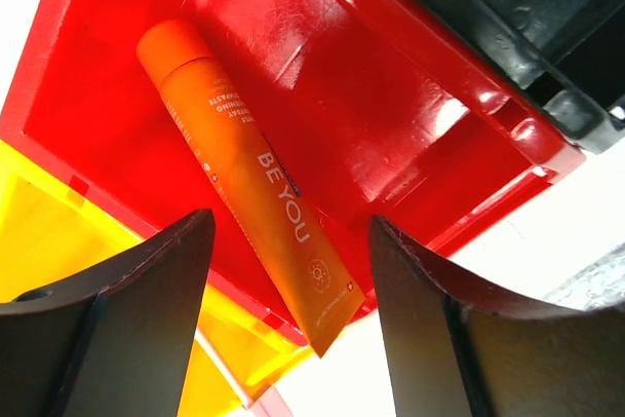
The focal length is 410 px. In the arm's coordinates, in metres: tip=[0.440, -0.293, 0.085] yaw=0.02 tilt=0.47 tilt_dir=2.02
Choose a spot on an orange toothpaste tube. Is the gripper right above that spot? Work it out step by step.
Orange toothpaste tube: pixel (251, 189)
Going straight down, the gripper lands at: (320, 154)
Gap right in the picture ~ -0.019 m
Gap up in the picture ~ 0.004 m
Picture right, in the arm's axes = (cos(yaw), sin(yaw)) = (cos(0.02), sin(0.02)) = (1.000, 0.020)
Picture up, in the arm's axes = (-sin(yaw), cos(yaw)) = (-0.020, 1.000)
Move = gap right * picture right + gap up * picture up = -0.019 * (1.000, 0.020) + 0.004 * (-0.020, 1.000) = (-0.019, 0.004) m
New position = tip + move = (0.440, -0.293) + (-0.019, 0.004) = (0.421, -0.289) m
Length of the move = sqrt((-0.019)**2 + 0.004**2) = 0.019 m
Lined up (within 0.02 m)? 0.019 < 0.02, so yes
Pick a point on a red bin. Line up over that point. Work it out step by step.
Red bin: pixel (387, 99)
Going straight down, the gripper lands at: (320, 154)
Gap right in the picture ~ 0.030 m
Gap up in the picture ~ 0.030 m
Picture right, in the arm's axes = (cos(yaw), sin(yaw)) = (cos(0.02), sin(0.02)) = (1.000, 0.020)
Picture up, in the arm's axes = (-sin(yaw), cos(yaw)) = (-0.020, 1.000)
Move = gap right * picture right + gap up * picture up = 0.030 * (1.000, 0.020) + 0.030 * (-0.020, 1.000) = (0.029, 0.031) m
New position = tip + move = (0.440, -0.293) + (0.029, 0.031) = (0.469, -0.262) m
Length of the move = sqrt(0.029**2 + 0.031**2) = 0.042 m
Lined up before the move (within 0.02 m)? 0.042 >= 0.02, so no
